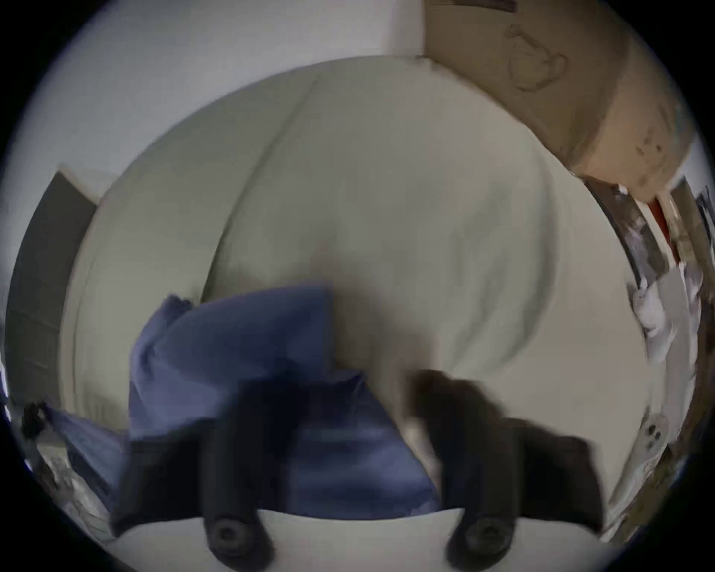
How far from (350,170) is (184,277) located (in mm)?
148

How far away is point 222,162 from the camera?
0.17m

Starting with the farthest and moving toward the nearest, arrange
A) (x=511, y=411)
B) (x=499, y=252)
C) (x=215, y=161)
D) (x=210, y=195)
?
(x=215, y=161)
(x=210, y=195)
(x=499, y=252)
(x=511, y=411)

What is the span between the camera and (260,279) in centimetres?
11.7

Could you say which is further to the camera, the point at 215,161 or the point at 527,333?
the point at 215,161

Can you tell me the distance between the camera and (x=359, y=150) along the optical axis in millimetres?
144

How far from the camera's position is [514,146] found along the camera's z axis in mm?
137

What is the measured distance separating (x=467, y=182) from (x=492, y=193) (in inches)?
0.79

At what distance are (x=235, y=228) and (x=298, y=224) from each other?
5.1 cm

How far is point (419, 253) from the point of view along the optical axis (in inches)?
4.38

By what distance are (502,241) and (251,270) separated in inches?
6.14

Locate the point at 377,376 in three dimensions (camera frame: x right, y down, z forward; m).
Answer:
(0.009, 0.043, 0.094)

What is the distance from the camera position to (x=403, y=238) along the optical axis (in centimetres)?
11.5

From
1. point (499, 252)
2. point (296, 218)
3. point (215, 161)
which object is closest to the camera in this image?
point (499, 252)

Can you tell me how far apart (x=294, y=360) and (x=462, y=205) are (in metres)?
0.13

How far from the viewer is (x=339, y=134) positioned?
15.5cm

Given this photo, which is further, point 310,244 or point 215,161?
point 215,161

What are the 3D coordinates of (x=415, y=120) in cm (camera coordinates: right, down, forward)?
(5.4, -15.6, 15.5)

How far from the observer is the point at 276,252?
121mm

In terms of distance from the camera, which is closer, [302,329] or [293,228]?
[302,329]

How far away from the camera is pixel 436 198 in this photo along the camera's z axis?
12.2 cm

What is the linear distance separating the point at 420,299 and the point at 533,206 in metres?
0.12

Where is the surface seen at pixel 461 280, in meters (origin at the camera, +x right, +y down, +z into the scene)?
(0.056, -0.003, 0.104)
